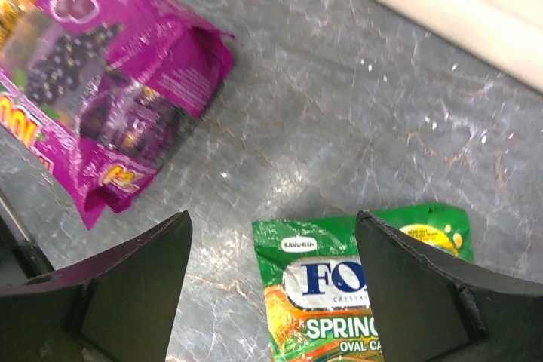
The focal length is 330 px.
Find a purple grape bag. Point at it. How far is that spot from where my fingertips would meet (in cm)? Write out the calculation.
Where the fingertips would meet: pixel (272, 218), depth ≈ 15.0 cm
Purple grape bag: pixel (111, 69), depth ≈ 20.0 cm
Forward = object depth - fingertip depth = 20.0 - 15.0 = 5.0 cm
Right of the fingertips ≈ -9.9 cm
Down from the fingertips ≈ -8.6 cm
Straight-line distance = √(forward² + right² + down²) = √(5.0² + (-9.9)² + (-8.6)²) = 14.0 cm
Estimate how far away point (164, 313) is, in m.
0.112
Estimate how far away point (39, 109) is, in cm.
20.9
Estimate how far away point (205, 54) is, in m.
0.224
